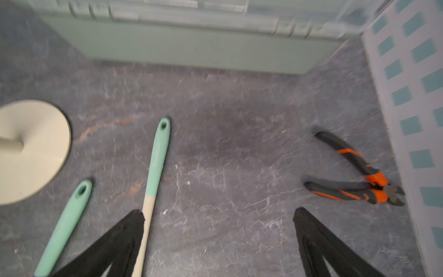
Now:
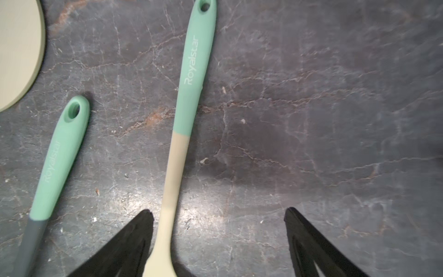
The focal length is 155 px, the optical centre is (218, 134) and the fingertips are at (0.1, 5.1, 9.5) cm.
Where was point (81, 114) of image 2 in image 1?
[86, 191]
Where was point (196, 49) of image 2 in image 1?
[159, 146]
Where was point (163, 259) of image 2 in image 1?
out of view
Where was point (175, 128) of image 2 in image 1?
[146, 192]
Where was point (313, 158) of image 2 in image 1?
[231, 200]
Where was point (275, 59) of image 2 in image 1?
[203, 147]
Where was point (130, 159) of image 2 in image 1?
[116, 218]
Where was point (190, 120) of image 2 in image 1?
[156, 186]
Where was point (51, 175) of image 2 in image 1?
[58, 238]
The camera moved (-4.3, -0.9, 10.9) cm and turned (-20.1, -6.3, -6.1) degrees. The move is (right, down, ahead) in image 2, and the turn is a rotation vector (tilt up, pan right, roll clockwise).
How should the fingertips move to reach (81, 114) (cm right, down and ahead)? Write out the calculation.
Same point in image 1: (86, 191)
Lens distortion: small
Without the rotation = (86, 191) rotated by (20.1, 6.3, 6.1) degrees = (116, 121)
Parallax in x = 116 - 81 = 35 px
Pixels from centre = 116 - 218 = -102 px
Depth = (focal length * move right - pixels from centre * move ahead) / parallax = (155 * (-4.3) - (-102) * 10.9) / 35 = (-666.5 - (-1111.8)) / 35 = 445.3 / 35 = 12.7 cm
Right of the camera = (x - centre x) * depth / focal length = (81 - 218) * 12.7 / 155 = -11.2 cm
Down from the camera = (y - centre y) * depth / focal length = (114 - 134) * 12.7 / 155 = -1.6 cm
From the fingertips = (right, down, depth) - fingertips = (-11.2, -1.6, 12.7) - (0.1, 5.1, 9.5) = (-11.3, -6.7, 3.2) cm
Between the fingers? no
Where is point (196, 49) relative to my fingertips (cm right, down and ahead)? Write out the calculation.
Same point in image 1: (159, 146)
Lens distortion: small, but non-square pixels can throw off triangulation
Depth: about 12.1 cm
Right of the camera: about -1.7 cm
Down from the camera: about -6.2 cm
From the fingertips = (right, down, depth) - fingertips = (-1.7, -6.2, 12.1) - (0.1, 5.1, 9.5) = (-1.8, -11.3, 2.6) cm
Between the fingers? no
